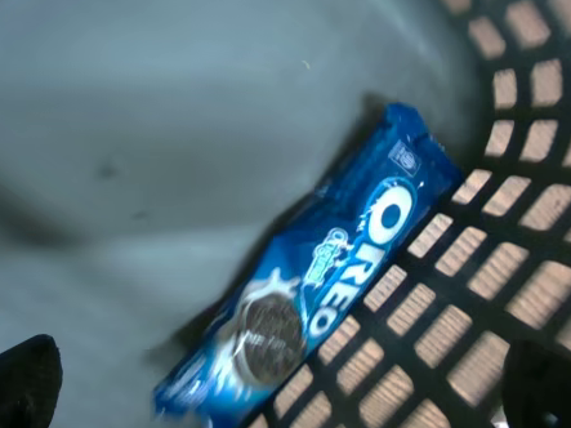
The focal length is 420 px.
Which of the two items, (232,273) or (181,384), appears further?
(232,273)

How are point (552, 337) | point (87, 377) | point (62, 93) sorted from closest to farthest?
point (552, 337), point (62, 93), point (87, 377)

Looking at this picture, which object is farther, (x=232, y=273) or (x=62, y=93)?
(x=232, y=273)

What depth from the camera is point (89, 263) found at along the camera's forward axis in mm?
217

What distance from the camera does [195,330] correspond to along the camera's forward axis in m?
0.230

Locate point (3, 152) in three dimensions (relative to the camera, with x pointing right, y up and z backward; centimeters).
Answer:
(-13.7, 3.0, -19.8)

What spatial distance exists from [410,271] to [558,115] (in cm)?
10.1

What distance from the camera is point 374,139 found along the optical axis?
8.43 inches

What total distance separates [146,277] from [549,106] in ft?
0.721

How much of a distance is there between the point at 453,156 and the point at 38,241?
8.97 inches

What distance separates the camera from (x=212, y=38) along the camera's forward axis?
0.210 m

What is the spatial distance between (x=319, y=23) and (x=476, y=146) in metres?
0.109

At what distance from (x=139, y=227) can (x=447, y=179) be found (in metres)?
0.166

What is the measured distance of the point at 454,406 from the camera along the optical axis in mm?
159

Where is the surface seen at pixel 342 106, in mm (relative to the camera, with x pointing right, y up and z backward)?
(31, 59, -229)

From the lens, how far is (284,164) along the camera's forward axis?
0.229 meters

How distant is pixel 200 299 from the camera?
229 mm

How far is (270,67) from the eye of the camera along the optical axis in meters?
0.220

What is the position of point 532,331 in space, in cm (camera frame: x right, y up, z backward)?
(9.5, -4.5, -16.2)

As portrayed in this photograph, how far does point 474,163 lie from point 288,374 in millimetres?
152

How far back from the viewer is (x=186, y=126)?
21.6 cm

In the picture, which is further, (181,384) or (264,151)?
(264,151)

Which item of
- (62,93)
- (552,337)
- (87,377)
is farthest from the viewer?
(87,377)
